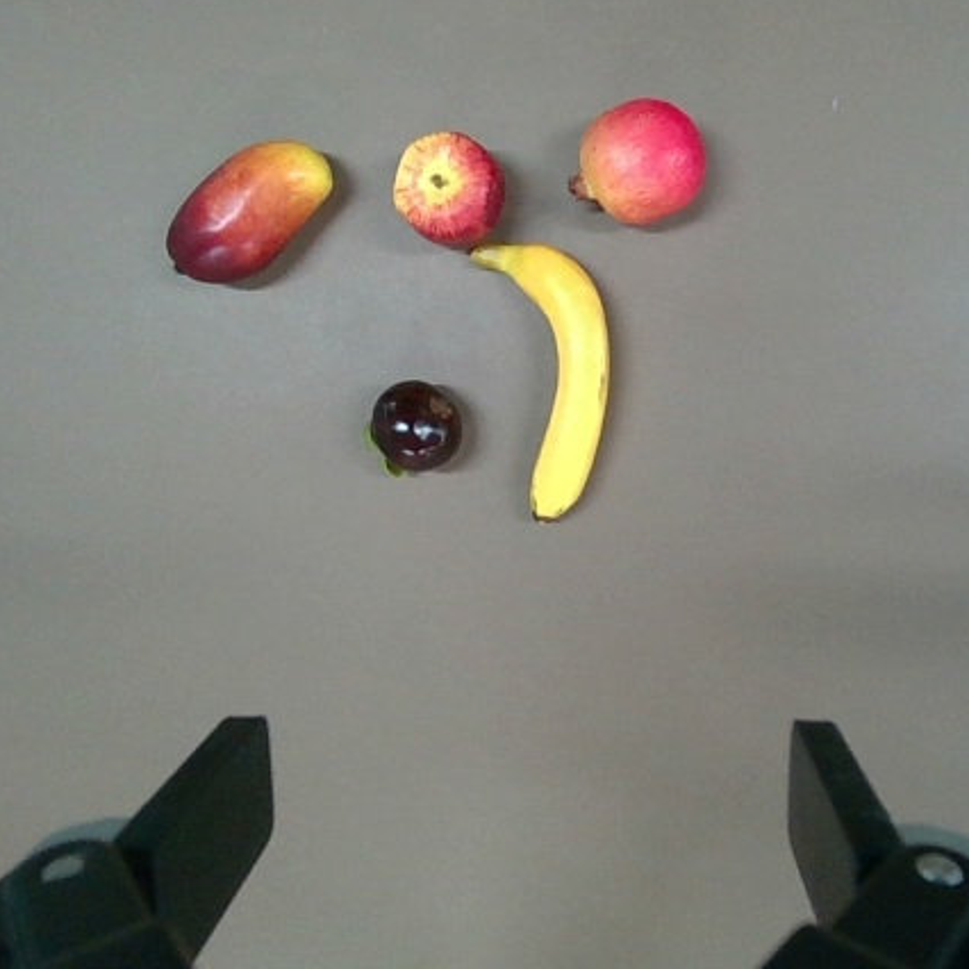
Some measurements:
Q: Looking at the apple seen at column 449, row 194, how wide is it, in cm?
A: 6.7 cm.
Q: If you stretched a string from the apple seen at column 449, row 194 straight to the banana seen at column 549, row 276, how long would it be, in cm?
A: 8.1 cm.
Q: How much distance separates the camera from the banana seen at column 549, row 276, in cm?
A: 57.3 cm.
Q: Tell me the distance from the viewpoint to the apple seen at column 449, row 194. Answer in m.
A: 0.543 m.
